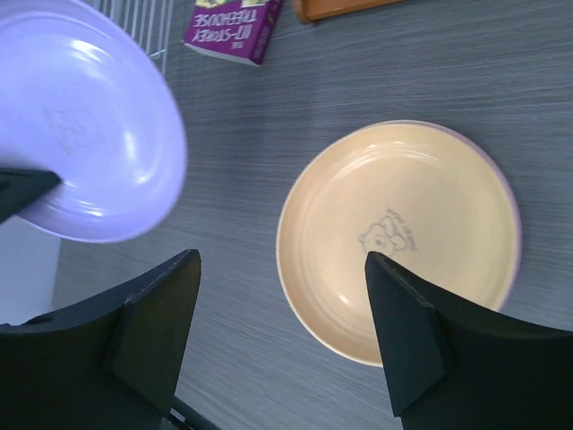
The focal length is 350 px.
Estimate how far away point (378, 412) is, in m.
0.32
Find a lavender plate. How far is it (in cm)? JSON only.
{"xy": [90, 116], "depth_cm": 26.8}
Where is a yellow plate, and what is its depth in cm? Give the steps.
Location: (406, 190)
Endpoints: (284, 288), (506, 182)
Size in pixels = sqrt((506 - 284)^2 + (288 - 182)^2) = 246 px
Real size ≈ 19.9 cm
Depth = focal length * real size / size in pixels = 350 * 19.9 / 246 = 28.3 cm
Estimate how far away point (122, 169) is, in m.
0.29
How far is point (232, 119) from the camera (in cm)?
46.2
